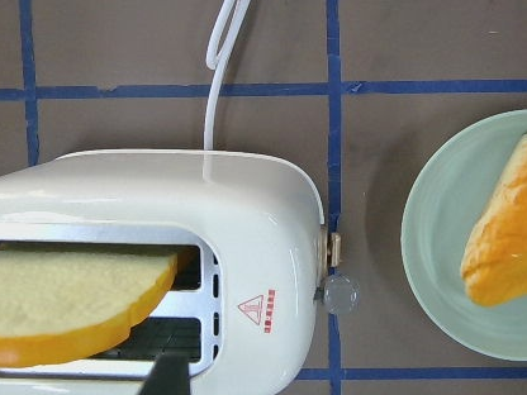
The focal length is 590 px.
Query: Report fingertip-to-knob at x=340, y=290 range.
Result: Roughly 189 mm
